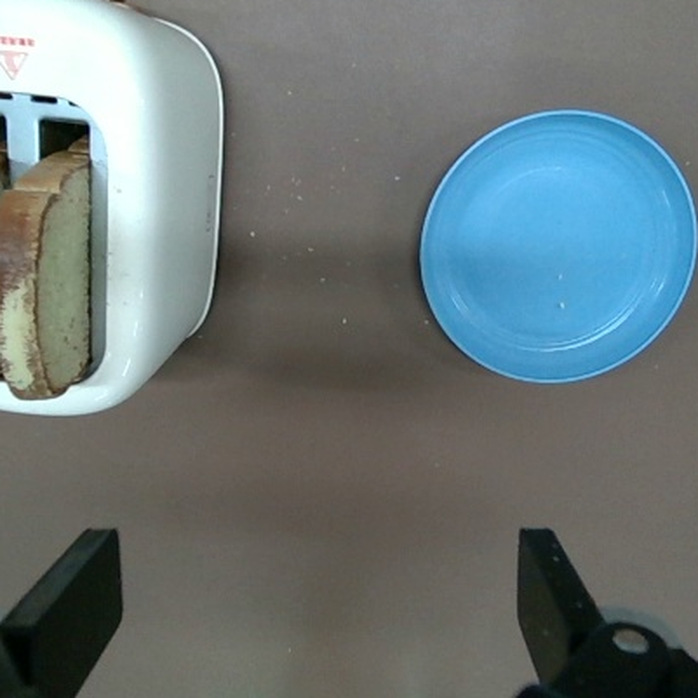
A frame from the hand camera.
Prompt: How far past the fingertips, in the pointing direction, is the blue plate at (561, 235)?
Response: Something like 0.341 meters.

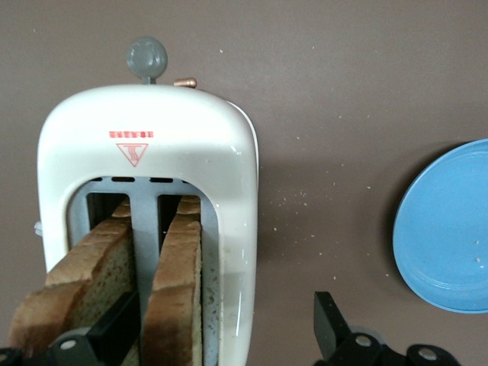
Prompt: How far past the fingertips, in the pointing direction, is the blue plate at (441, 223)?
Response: Something like 0.167 meters.

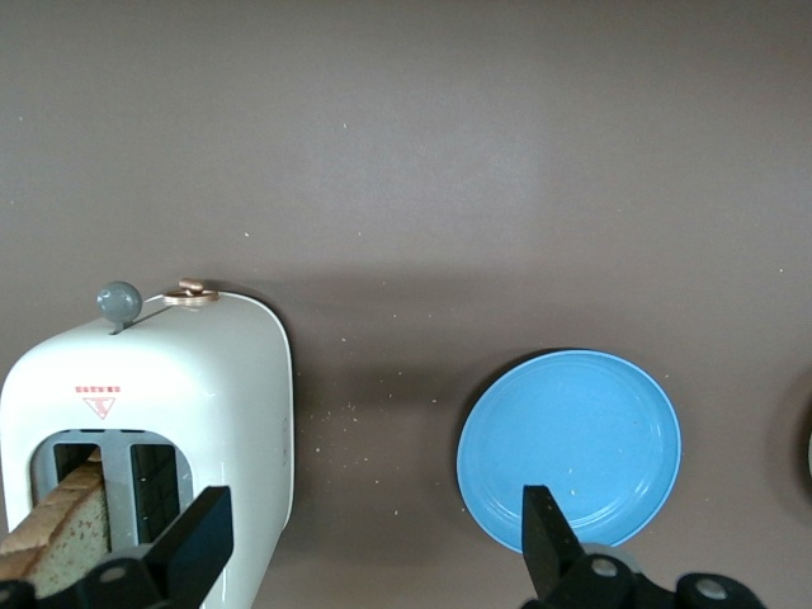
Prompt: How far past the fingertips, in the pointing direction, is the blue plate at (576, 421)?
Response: Something like 0.274 meters.

